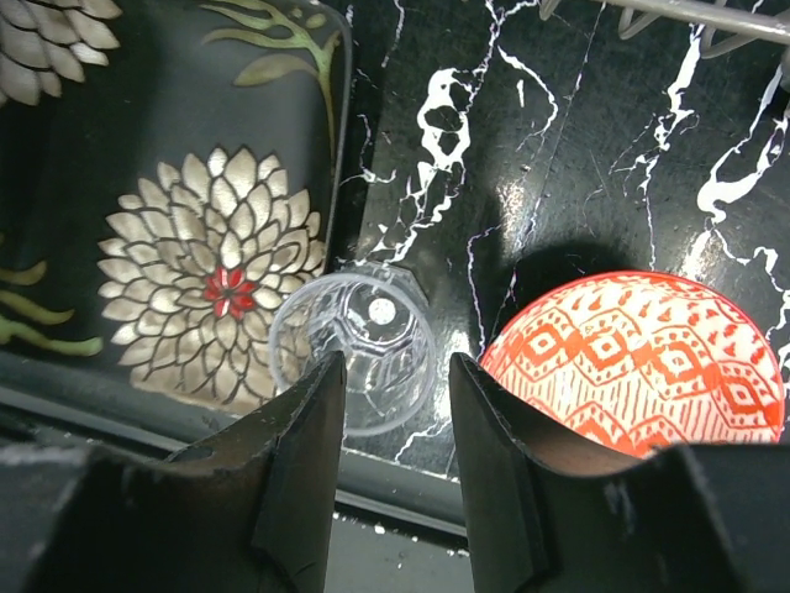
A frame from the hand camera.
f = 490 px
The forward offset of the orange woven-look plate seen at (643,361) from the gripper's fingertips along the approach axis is 0.042 metres.
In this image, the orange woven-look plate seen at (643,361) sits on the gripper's right.
